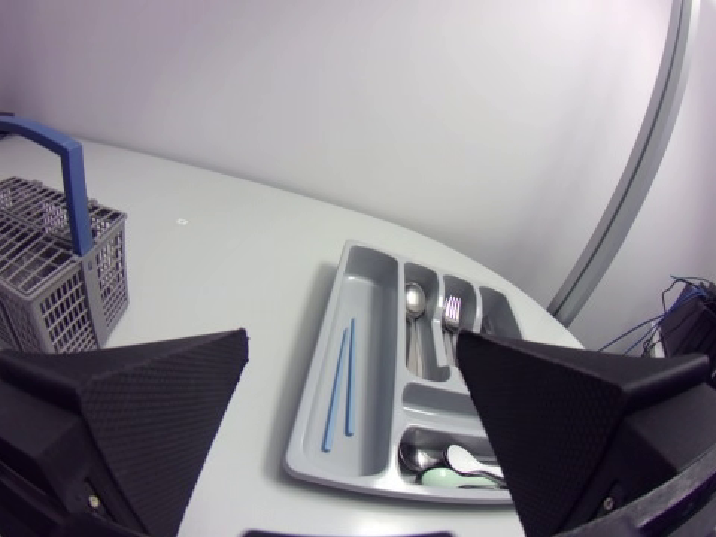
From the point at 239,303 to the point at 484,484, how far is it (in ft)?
1.145

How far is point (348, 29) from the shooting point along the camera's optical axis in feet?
1.903

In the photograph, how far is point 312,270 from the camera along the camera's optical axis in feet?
1.704

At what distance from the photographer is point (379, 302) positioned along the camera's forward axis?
0.501 metres

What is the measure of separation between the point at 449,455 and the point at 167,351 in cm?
29.6

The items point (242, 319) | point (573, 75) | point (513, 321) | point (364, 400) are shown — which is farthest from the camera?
point (573, 75)

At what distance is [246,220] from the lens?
23.12 inches

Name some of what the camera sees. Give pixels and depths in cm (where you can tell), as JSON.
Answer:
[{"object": "forks", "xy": [449, 311], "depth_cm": 51.4}, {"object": "basket", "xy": [35, 269]}, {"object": "blue sticks", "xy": [339, 379], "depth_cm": 35.3}]

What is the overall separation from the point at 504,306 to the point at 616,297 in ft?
2.520

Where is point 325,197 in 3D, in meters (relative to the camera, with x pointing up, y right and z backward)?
(0.166, -0.076, -0.785)

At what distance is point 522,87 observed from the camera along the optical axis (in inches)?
24.75

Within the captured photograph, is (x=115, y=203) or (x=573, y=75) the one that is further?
(x=573, y=75)

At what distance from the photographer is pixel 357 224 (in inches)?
28.26

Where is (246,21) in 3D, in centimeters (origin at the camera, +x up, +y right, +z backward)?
(53.1, -24.2, -56.3)

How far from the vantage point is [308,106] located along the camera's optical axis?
67.3 centimetres

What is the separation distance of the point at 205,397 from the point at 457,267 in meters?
0.669

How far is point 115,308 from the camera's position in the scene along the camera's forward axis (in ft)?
0.963

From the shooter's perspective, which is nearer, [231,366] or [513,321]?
[231,366]
